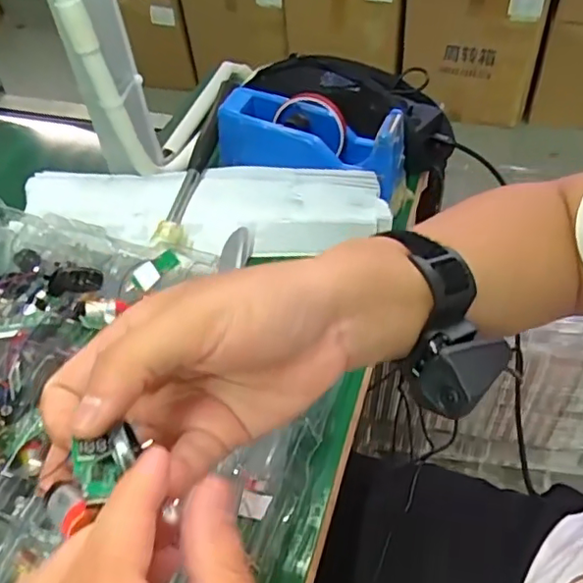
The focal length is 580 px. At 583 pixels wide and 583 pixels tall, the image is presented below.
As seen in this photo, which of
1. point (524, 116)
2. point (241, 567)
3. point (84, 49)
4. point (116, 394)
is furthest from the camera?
point (524, 116)

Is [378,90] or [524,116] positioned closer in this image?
[378,90]

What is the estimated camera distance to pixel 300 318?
240 millimetres

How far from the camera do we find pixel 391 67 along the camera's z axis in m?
2.24

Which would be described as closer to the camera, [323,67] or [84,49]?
[84,49]

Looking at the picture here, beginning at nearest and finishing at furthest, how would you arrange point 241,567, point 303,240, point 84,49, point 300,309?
point 241,567 < point 300,309 < point 84,49 < point 303,240

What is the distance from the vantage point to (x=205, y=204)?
24.19 inches

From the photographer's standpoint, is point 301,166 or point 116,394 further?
point 301,166

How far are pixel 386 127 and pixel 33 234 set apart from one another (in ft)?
1.16

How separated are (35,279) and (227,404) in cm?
29.3

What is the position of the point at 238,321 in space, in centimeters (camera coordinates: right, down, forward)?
(-2.0, 1.1, 22.1)

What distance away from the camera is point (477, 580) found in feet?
1.62

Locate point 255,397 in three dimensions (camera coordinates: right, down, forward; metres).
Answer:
(-0.016, 0.047, 0.255)

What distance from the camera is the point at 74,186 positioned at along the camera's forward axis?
0.63 metres

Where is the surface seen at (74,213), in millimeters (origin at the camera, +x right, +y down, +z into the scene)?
(-233, -84, 621)

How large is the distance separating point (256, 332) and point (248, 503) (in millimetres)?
159

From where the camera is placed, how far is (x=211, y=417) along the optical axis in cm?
24.8

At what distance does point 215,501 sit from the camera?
0.18 meters

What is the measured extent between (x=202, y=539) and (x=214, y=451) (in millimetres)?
62

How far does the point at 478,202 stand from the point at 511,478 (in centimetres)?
78.8

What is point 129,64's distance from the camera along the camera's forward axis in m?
0.57

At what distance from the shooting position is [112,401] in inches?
8.01

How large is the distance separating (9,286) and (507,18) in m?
1.74
